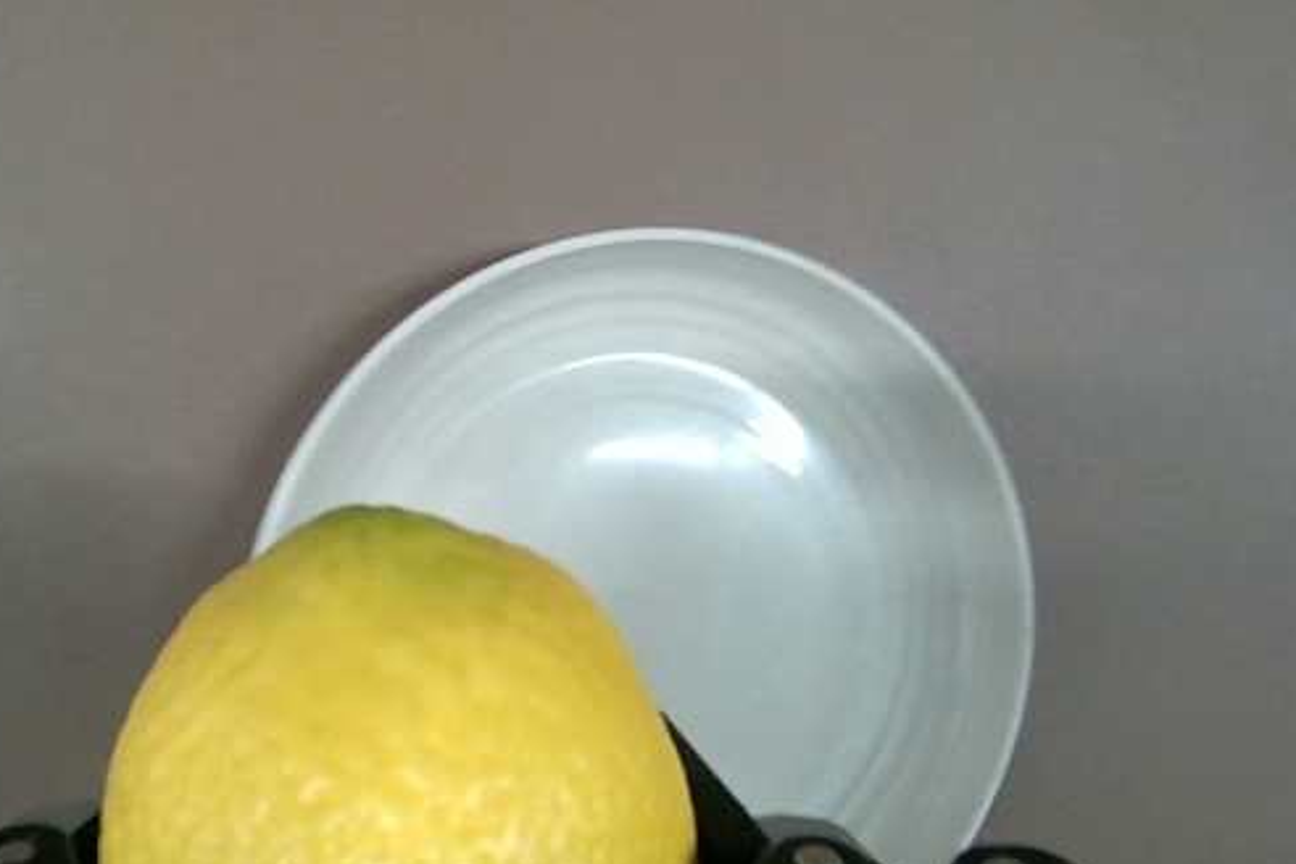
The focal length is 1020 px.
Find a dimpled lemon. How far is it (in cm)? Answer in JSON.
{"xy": [393, 788], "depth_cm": 8.4}
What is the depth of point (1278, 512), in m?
0.31
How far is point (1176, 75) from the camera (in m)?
0.30
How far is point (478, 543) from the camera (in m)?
0.11
